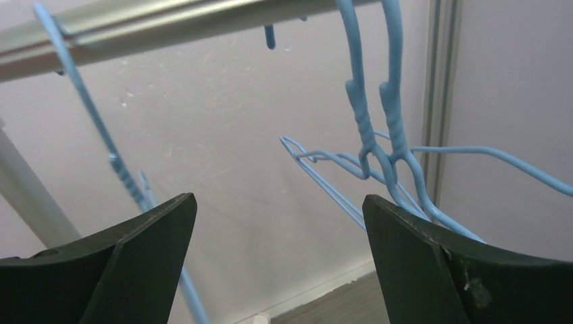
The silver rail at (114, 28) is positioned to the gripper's left.
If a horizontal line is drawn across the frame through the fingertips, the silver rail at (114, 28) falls above it.
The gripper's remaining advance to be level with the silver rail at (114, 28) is 0.023 metres.
